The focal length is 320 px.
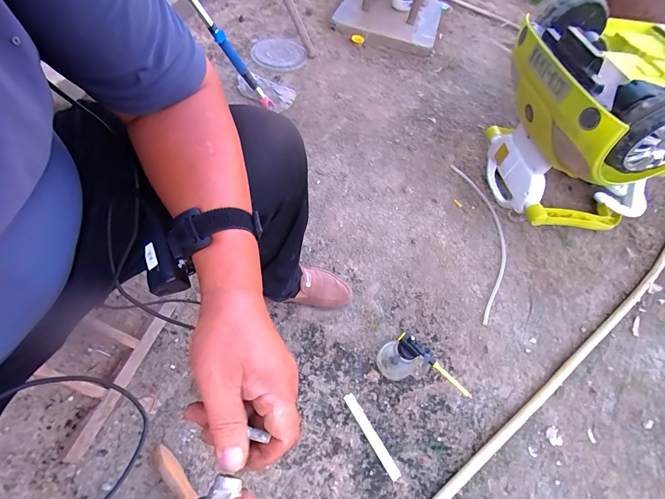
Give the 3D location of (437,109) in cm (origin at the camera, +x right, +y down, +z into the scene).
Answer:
(42.0, -56.2, 130.2)

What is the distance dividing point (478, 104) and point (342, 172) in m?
0.688

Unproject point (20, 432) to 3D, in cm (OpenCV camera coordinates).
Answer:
(-57.8, 33.8, 59.5)

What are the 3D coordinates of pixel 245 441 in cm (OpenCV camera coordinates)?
(-6.0, 13.2, 22.2)

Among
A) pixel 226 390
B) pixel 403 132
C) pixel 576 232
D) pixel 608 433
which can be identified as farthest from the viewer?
pixel 403 132

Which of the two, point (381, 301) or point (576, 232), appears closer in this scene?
point (381, 301)

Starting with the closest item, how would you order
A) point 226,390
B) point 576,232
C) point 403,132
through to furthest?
point 226,390
point 576,232
point 403,132

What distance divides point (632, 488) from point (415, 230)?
0.696 metres

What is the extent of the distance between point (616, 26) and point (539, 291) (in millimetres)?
622

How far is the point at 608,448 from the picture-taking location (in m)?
0.668

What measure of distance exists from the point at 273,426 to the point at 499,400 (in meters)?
0.656

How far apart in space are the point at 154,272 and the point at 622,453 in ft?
3.046

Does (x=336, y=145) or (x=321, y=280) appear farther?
(x=336, y=145)

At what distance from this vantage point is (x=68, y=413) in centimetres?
62.3

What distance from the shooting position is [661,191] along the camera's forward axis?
100.6 cm

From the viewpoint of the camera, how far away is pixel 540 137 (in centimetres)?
78.1

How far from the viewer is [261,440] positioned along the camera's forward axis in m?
0.233

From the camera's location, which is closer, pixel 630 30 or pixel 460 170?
pixel 630 30

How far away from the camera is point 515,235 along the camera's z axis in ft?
3.100

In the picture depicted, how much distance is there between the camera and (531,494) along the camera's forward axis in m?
0.621

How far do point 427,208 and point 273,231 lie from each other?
63.7cm

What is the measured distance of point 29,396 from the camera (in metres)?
0.630

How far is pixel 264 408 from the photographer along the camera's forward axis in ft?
0.770
